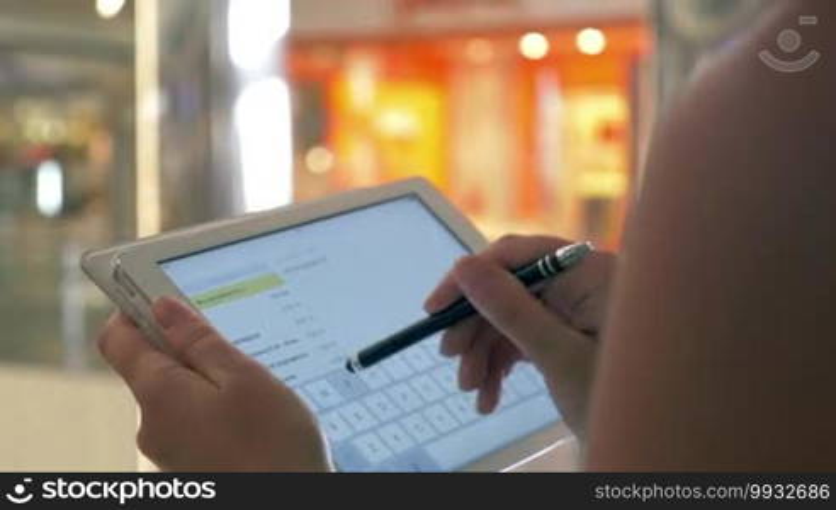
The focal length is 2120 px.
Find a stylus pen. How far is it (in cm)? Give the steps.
Location: (464, 308)
Endpoints: (347, 368), (592, 245)
Size in pixels = sqrt((592 - 347)**2 + (368 - 245)**2) = 274 px
Physical size ~ 12.0 cm
Depth = focal length * physical size / size in pixels = 2120 * 12.0 / 274 = 92.8 cm
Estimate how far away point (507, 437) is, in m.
0.967
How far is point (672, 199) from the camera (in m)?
0.674
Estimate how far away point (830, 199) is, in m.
0.675
